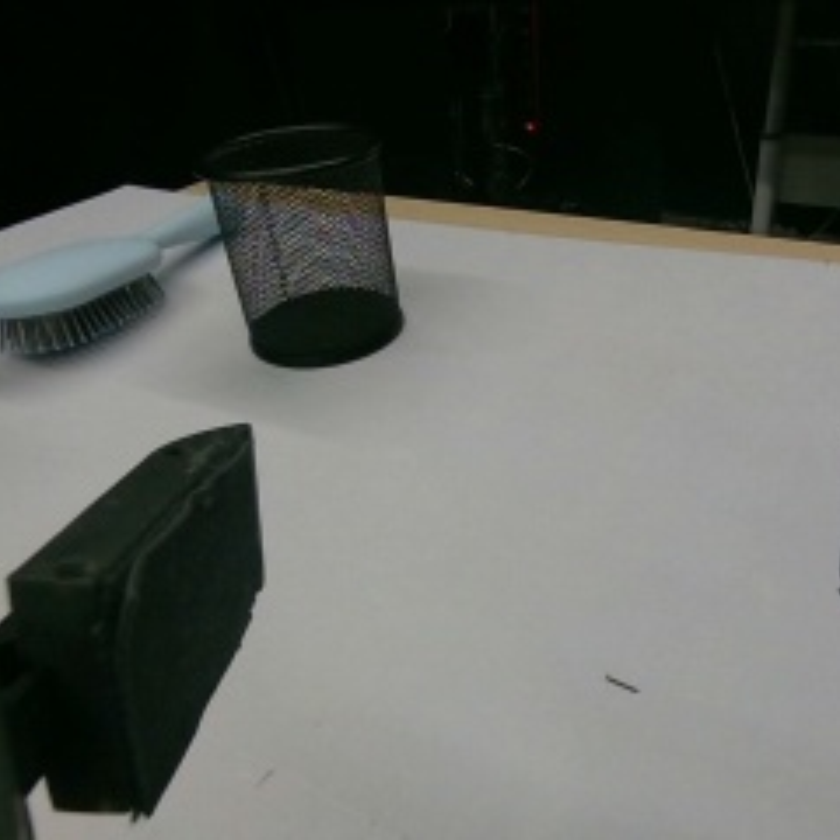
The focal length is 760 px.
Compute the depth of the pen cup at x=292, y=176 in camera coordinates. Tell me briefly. Along the camera's viewing axis, the pen cup at x=292, y=176 is 32.9 cm out.
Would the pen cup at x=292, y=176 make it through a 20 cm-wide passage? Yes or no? Yes
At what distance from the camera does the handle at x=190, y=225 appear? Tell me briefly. The handle at x=190, y=225 appears at a camera distance of 53.5 cm.
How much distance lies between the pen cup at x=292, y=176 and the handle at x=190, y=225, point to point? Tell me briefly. As the crow flies, the pen cup at x=292, y=176 to the handle at x=190, y=225 is 24.2 cm.
